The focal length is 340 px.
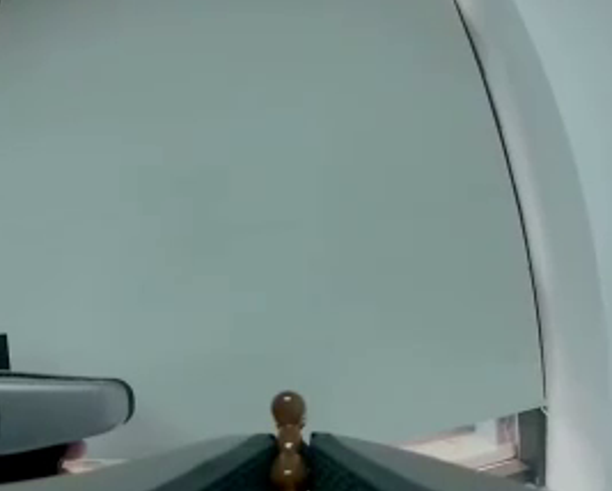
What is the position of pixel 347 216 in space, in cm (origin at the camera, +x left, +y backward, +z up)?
(-10.0, -84.1, 7.0)

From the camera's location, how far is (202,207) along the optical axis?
847 mm

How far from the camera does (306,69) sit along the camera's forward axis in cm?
91.1

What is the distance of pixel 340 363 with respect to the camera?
78.3cm

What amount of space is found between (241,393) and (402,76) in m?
0.932

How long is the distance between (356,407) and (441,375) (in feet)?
0.725

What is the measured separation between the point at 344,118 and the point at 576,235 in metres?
0.628

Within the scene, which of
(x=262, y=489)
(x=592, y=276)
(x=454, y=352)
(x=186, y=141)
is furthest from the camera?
(x=186, y=141)

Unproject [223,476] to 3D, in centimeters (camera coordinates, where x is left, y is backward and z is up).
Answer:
(2.1, -7.6, -5.8)

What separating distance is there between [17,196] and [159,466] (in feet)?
3.831

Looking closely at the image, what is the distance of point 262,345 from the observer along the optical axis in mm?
791

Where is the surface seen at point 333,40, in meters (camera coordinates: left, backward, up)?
(-0.080, -0.929, 0.591)

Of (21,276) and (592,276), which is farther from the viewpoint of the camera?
(21,276)

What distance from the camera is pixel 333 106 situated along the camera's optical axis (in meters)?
0.891

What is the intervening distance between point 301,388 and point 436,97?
0.843m

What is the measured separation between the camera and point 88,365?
2.572 ft

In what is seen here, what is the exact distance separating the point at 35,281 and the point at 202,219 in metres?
0.527

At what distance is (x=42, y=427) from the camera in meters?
0.120

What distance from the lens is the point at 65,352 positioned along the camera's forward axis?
2.594 feet

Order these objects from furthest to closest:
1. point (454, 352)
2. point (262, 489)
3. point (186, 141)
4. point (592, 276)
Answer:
point (186, 141)
point (454, 352)
point (592, 276)
point (262, 489)

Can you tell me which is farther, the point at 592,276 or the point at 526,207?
the point at 526,207

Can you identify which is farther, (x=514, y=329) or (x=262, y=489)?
(x=514, y=329)

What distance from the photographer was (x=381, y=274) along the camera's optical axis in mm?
817
